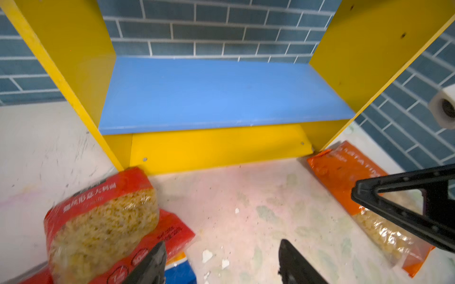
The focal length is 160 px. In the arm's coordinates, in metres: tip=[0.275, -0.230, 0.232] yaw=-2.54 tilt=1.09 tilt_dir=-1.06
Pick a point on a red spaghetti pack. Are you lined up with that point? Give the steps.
Red spaghetti pack: at (105, 227)
Spot straight below the gripper: (198, 266)
Offset right in the picture ~ -0.146 m
Offset up in the picture ~ 0.045 m
Picture right, in the arm's axes = (cos(yaw), sin(yaw)) = (cos(-2.54), sin(-2.54)) = (-0.824, -0.566)
Picture up, in the arm's axes = (-sin(yaw), cos(yaw)) = (0.566, -0.824)
Move = offset right * picture right + offset up * picture up = -0.146 * (-0.824, -0.566) + 0.045 * (0.566, -0.824) = (0.146, 0.046) m
Goal = tip + move = (0.275, -0.230) + (0.146, 0.046) = (0.421, -0.184) m
Length of the move = sqrt(0.146**2 + 0.046**2) = 0.153 m
Lined up (within 0.02 m)? 0.153 >= 0.02, so no
